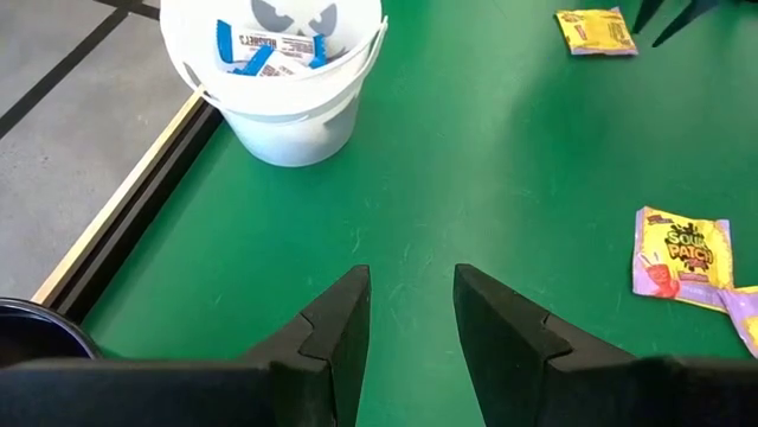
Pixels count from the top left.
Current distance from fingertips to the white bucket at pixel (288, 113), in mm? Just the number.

185

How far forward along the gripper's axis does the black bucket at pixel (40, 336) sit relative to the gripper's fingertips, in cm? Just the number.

5.1

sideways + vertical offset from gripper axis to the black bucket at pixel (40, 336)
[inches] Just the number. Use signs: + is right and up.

-6.7, -2.3

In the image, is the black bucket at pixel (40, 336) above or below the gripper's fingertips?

below

